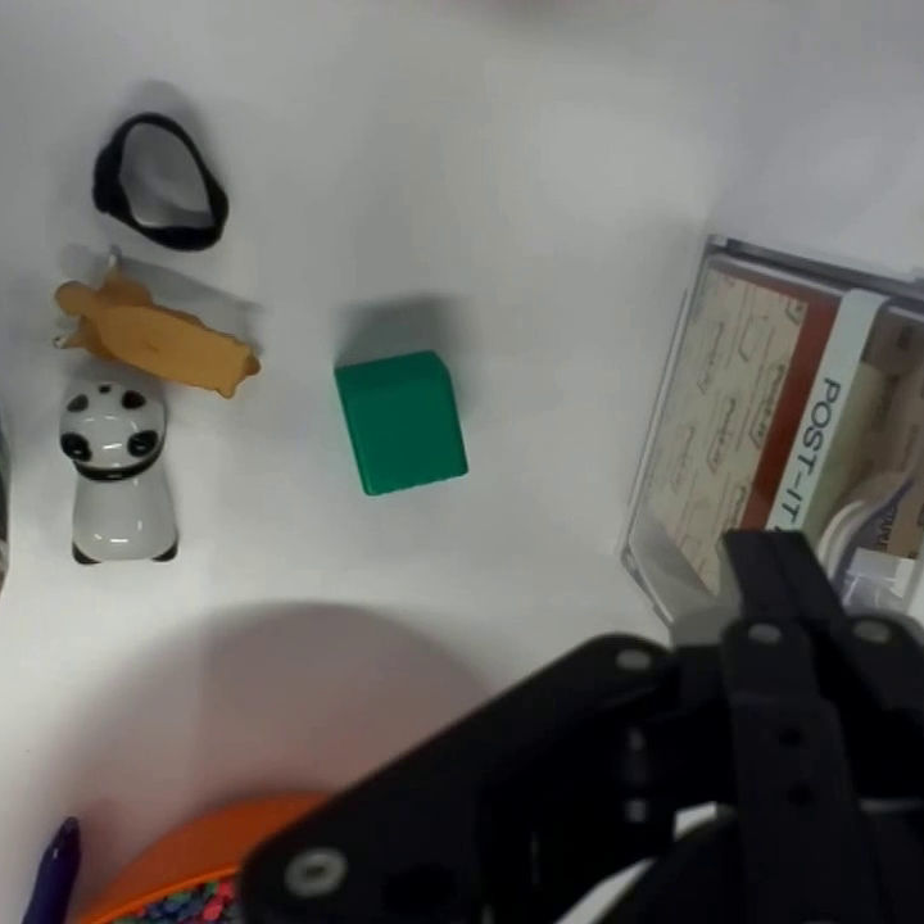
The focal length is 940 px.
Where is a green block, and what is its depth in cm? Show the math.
Location: (397, 395)
Opposite edges: (388, 358), (418, 485)
Size in pixels = sqrt((418 - 388)**2 + (485 - 358)**2) = 130 px
True size ~ 3.8 cm
Distance from the camera = focal length * true size / size in pixels = 940 * 3.8 / 130 = 27.5 cm
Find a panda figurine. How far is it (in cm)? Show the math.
Location: (112, 431)
Opposite edges: (106, 364), (126, 559)
Size in pixels = sqrt((126 - 106)**2 + (559 - 364)**2) = 196 px
True size ~ 5.3 cm
Distance from the camera = focal length * true size / size in pixels = 940 * 5.3 / 196 = 25.4 cm
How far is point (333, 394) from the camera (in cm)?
27.6
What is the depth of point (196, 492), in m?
0.27
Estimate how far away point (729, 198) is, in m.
0.29
